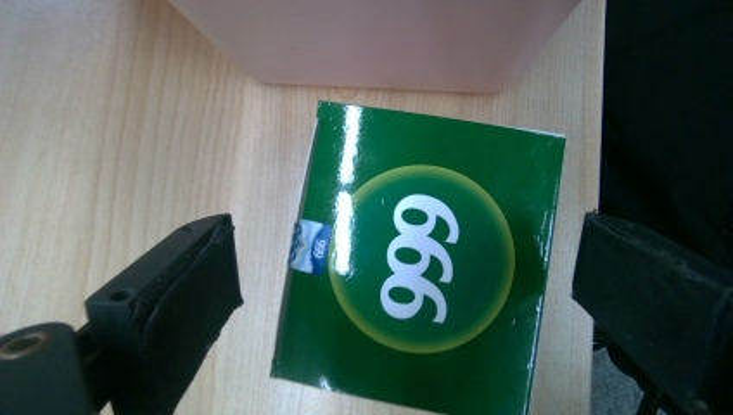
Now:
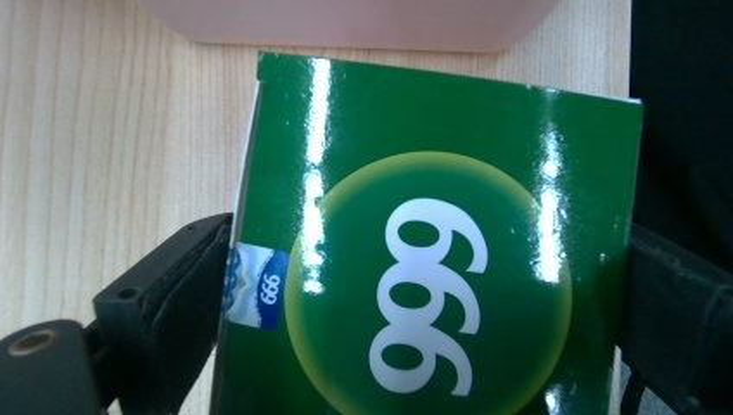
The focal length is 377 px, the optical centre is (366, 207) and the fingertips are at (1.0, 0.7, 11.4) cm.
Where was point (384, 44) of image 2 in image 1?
[405, 86]
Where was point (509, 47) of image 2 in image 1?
[503, 88]
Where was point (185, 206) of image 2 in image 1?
[247, 205]
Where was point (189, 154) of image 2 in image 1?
[252, 166]
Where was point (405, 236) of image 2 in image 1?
[406, 218]
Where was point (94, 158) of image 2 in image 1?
[182, 167]
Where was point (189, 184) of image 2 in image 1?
[251, 188]
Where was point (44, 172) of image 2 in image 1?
[146, 176]
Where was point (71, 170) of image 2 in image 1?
[166, 176]
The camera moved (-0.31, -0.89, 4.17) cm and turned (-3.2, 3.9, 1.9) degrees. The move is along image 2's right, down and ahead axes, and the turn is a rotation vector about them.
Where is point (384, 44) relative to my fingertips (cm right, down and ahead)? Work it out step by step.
Match in image 1: (405, 86)
Lens distortion: small
Corrected for the turn = (405, 86) rotated by (3.2, -3.9, -1.9) degrees = (375, 62)
Parallax in y = 62 - 44 = 18 px
Pixels from centre = 62 - 207 = -145 px
Depth = (focal length * move down - pixels from centre * move ahead) / parallax = (377 * (-0.89) - (-145) * 4.17) / 18 = (-335.53 - (-604.65)) / 18 = 269.12 / 18 = 15.0 cm
Right of the camera = (x - centre x) * depth / focal length = (384 - 366) * 15.0 / 377 = 0.7 cm
Down from the camera = (y - centre y) * depth / focal length = (44 - 207) * 15.0 / 377 = -6.5 cm
From the fingertips = (right, down, depth) - fingertips = (0.7, -6.5, 15.0) - (1.0, 0.7, 11.4) = (-0.3, -7.2, 3.6) cm
Between the fingers? no
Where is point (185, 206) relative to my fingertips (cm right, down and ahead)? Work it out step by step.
Match in image 1: (247, 205)
Lens distortion: small
Corrected for the turn = (247, 205) rotated by (3.2, -3.9, -1.9) degrees = (218, 188)
Parallax in x = 218 - 185 = 33 px
Pixels from centre = 218 - 366 = -148 px
Depth = (focal length * move right - pixels from centre * move ahead) / parallax = (377 * (-0.31) - (-148) * 4.17) / 33 = (-116.87 - (-617.16)) / 33 = 500.29 / 33 = 15.2 cm
Right of the camera = (x - centre x) * depth / focal length = (185 - 366) * 15.2 / 377 = -7.3 cm
Down from the camera = (y - centre y) * depth / focal length = (206 - 207) * 15.2 / 377 = 0.0 cm
From the fingertips = (right, down, depth) - fingertips = (-7.3, 0.0, 15.2) - (1.0, 0.7, 11.4) = (-8.3, -0.7, 3.8) cm
Between the fingers? no
